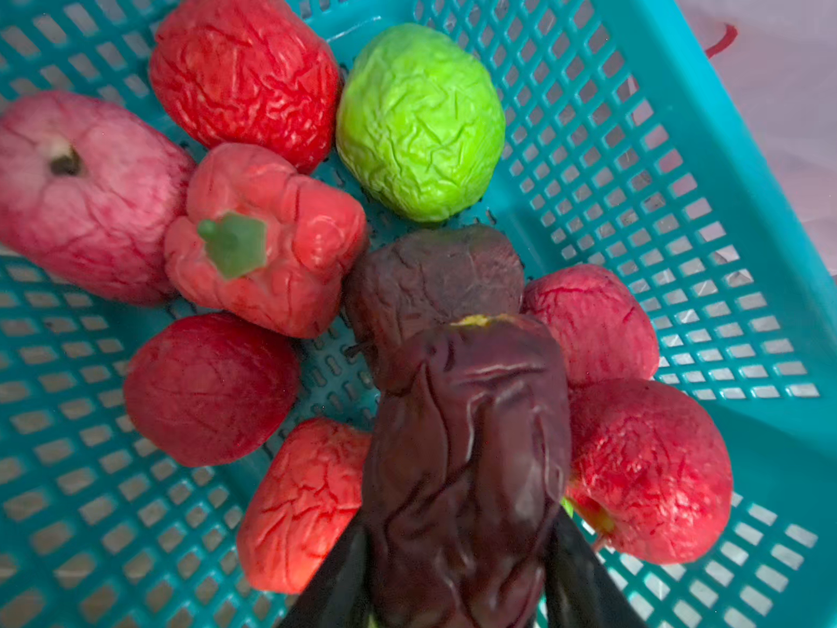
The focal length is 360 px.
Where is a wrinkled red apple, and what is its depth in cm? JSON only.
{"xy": [72, 178], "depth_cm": 11.7}
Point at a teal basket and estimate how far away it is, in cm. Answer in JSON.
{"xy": [633, 183], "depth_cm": 18.0}
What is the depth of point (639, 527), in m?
0.12
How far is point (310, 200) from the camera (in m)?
0.13
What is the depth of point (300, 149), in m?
0.16
